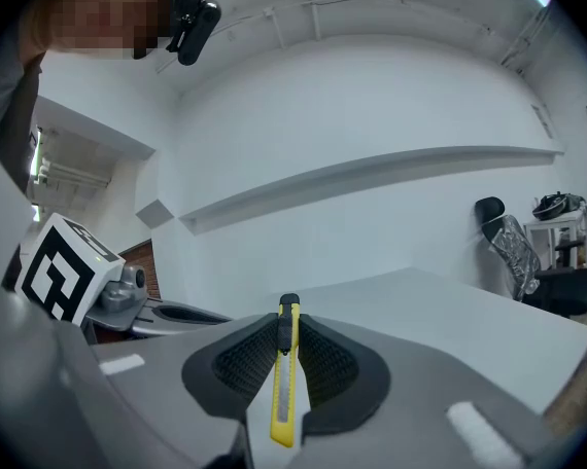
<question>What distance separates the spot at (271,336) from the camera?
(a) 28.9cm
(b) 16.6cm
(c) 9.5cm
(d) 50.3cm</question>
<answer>(c) 9.5cm</answer>
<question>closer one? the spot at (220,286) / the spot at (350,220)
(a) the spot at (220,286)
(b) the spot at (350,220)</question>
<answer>(b) the spot at (350,220)</answer>
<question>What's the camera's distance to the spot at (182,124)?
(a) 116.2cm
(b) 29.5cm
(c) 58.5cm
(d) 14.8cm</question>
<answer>(a) 116.2cm</answer>
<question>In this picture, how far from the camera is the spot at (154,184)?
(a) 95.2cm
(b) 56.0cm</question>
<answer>(a) 95.2cm</answer>
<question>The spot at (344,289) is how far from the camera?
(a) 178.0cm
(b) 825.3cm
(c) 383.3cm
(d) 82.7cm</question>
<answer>(d) 82.7cm</answer>
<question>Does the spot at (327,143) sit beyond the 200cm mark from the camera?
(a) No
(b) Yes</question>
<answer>(a) No</answer>
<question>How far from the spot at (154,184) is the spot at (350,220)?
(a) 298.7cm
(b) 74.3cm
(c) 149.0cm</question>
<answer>(c) 149.0cm</answer>
